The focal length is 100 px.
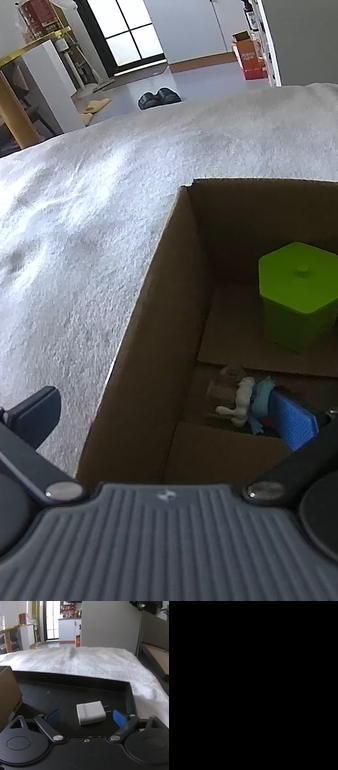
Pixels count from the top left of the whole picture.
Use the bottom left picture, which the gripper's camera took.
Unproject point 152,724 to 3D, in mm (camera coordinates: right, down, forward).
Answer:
(65, 37, 70)

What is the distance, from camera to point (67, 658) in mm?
391

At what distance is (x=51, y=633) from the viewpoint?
2454mm

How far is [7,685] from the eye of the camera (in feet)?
0.405

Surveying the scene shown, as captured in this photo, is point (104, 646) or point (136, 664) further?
point (104, 646)

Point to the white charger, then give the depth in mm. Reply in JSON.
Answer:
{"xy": [91, 714], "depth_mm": 143}

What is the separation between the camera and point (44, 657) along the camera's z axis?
0.417 m

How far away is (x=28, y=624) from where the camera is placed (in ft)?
5.815

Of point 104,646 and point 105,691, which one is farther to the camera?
point 104,646

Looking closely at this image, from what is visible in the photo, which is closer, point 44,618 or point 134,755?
point 134,755

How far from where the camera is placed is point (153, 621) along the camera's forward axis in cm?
40.7

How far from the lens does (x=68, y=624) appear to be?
1959 mm

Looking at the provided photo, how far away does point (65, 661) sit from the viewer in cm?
36.9

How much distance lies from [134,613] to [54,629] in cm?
224.2

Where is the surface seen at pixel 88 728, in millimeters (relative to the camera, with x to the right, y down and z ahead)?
(7, 67, 141)

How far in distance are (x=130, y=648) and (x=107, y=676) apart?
1261 millimetres

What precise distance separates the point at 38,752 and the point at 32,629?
2.813 meters

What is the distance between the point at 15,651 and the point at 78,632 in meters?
1.498

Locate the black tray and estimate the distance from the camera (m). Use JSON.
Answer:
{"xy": [71, 690], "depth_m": 0.210}
